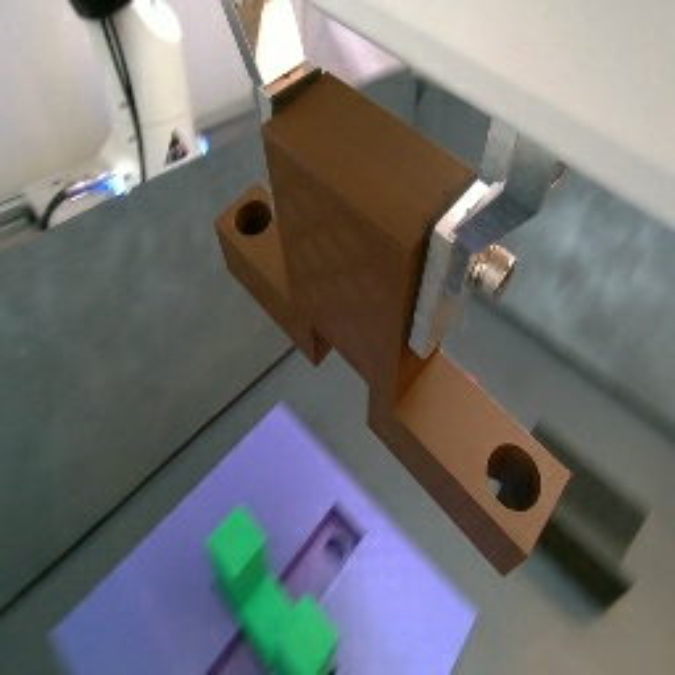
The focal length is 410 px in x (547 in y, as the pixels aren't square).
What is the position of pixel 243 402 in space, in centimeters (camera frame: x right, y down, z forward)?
(-10.3, 5.6, 49.6)

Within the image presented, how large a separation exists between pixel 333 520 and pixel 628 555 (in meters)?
0.310

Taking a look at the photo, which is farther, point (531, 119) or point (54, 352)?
point (54, 352)

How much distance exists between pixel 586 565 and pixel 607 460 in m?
0.146

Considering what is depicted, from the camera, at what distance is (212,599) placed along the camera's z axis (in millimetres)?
322

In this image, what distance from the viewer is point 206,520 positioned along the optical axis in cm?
35.6

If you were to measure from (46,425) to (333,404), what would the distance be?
0.966 ft

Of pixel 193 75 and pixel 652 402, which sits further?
pixel 193 75

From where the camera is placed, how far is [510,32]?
0.061m

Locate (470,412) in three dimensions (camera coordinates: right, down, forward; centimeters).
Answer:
(5.9, 2.3, 17.2)

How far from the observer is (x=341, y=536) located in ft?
1.244

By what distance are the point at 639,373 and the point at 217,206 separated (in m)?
0.555

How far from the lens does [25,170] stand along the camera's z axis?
72.7 centimetres

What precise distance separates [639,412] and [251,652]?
1.699 feet

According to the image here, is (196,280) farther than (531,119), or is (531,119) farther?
(196,280)

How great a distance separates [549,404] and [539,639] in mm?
228

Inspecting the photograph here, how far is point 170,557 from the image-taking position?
33.7 cm

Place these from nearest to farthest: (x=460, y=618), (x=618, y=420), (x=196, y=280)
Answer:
(x=460, y=618) → (x=196, y=280) → (x=618, y=420)

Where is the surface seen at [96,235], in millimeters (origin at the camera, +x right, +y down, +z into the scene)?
(-231, -77, 406)

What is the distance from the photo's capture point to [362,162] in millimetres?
128

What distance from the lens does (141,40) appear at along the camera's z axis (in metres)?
0.499

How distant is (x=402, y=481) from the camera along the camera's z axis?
0.452m

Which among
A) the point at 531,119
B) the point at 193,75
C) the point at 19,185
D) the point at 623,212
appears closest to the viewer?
the point at 531,119
